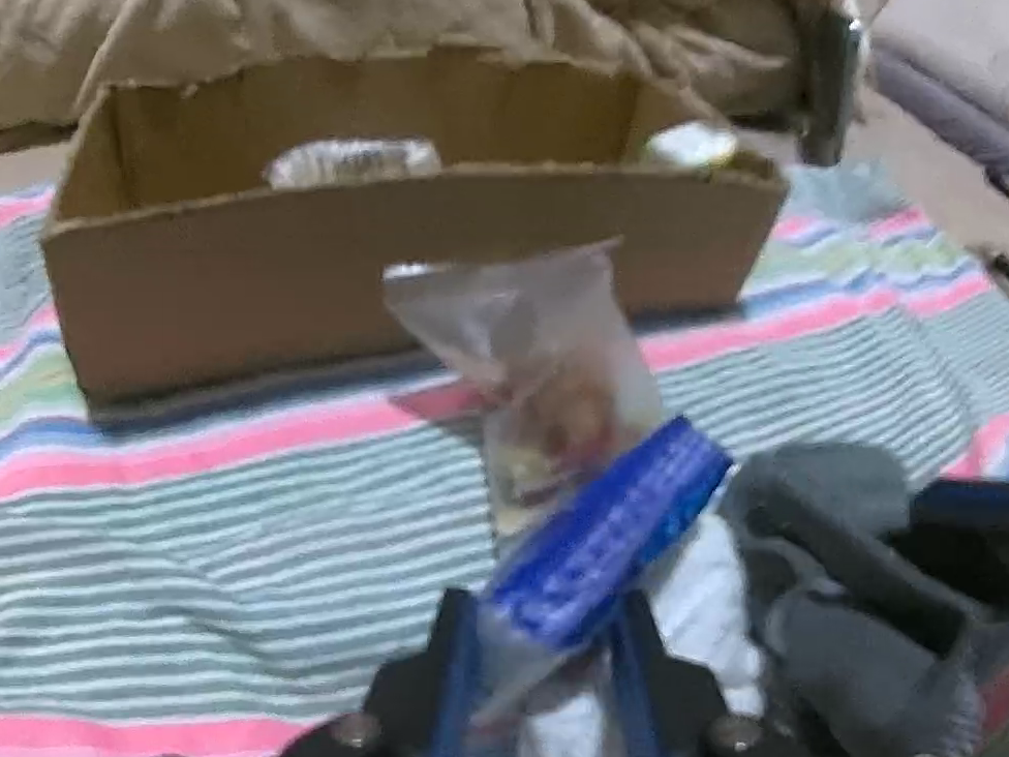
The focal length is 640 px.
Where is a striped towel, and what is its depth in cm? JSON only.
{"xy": [138, 553], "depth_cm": 14.0}
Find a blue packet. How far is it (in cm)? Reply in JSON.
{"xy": [551, 596], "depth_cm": 11.0}
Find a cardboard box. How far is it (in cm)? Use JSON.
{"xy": [189, 273], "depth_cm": 14.7}
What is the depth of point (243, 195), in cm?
13.6
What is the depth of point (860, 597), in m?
0.139
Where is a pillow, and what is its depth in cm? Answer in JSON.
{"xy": [930, 100], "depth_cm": 94.3}
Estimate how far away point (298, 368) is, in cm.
19.3
